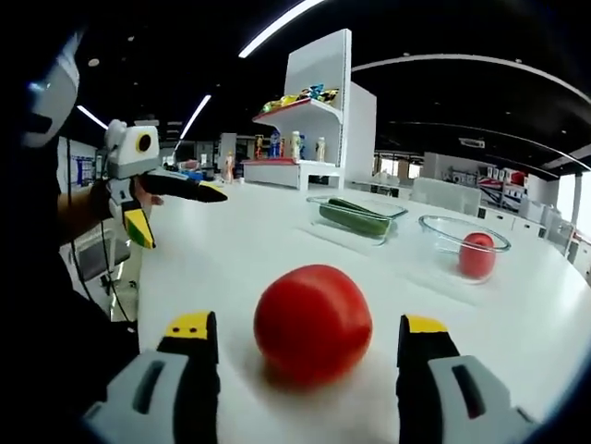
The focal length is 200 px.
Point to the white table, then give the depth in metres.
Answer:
[231, 268], 0.231 metres

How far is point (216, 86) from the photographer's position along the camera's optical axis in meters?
3.218

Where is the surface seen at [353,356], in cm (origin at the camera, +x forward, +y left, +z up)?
(8.3, -2.4, -7.1)

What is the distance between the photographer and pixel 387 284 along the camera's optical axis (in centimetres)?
21.5

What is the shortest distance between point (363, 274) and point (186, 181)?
0.285m

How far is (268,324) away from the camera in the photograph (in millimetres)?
93

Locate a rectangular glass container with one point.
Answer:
(325, 205)

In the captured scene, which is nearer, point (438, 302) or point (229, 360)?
point (229, 360)

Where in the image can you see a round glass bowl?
(441, 242)

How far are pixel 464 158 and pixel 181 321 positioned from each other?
7597 mm

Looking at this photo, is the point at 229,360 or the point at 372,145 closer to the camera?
the point at 229,360

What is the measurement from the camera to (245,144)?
6.669 metres

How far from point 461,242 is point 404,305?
0.109 m

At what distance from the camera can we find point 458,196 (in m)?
0.858

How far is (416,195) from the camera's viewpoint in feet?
3.466

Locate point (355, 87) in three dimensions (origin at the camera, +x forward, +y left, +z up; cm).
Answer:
(275.3, -82.0, 236.3)

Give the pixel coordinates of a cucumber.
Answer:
[356, 217]

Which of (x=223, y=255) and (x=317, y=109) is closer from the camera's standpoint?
(x=223, y=255)

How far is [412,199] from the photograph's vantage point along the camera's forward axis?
107.8 centimetres

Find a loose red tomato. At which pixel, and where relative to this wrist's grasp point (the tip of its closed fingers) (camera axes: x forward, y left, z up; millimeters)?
[312, 323], offset (-41, 9, 6)

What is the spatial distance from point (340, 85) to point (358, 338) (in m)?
1.464

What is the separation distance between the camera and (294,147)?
1.084m
